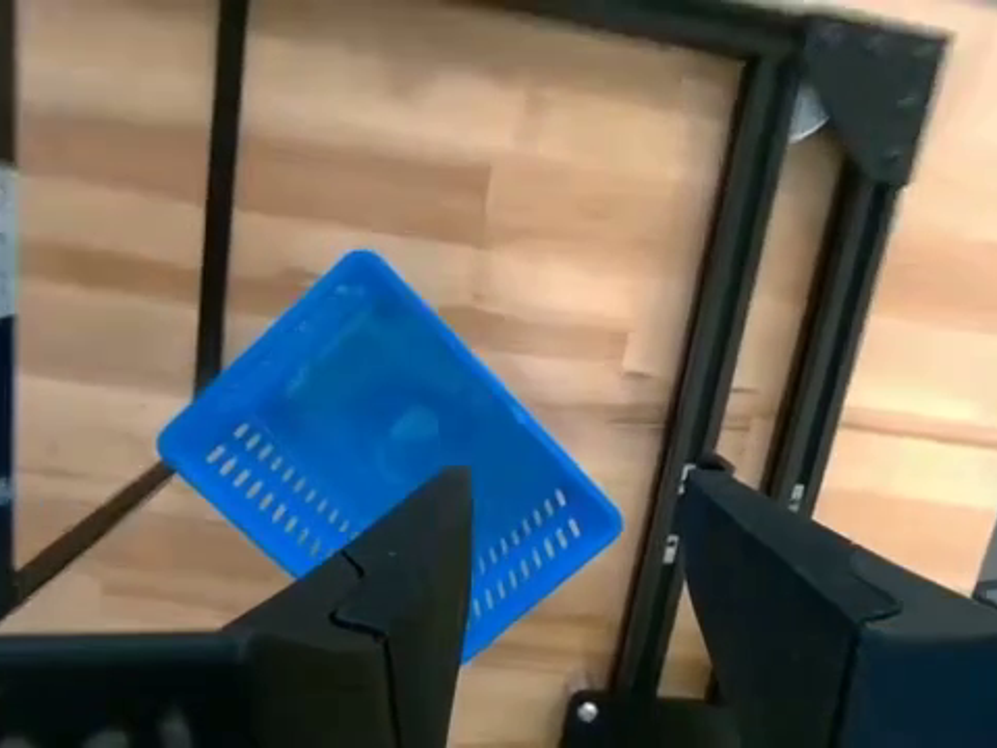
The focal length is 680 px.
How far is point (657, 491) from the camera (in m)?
0.34
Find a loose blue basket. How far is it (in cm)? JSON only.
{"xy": [385, 445], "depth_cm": 32.5}
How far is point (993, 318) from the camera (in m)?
0.34
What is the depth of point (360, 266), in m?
0.25
